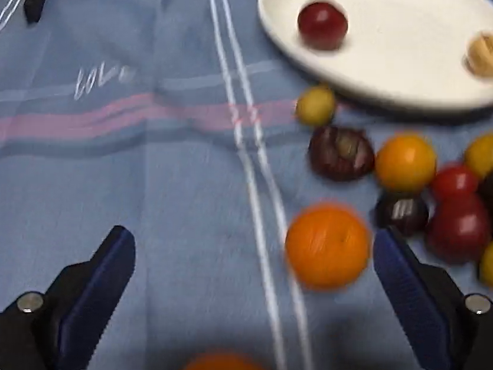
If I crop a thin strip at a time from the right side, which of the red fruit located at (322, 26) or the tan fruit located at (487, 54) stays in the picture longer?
The red fruit
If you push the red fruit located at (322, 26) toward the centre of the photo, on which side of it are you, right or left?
Right
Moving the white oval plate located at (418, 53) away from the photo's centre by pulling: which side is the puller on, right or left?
Right
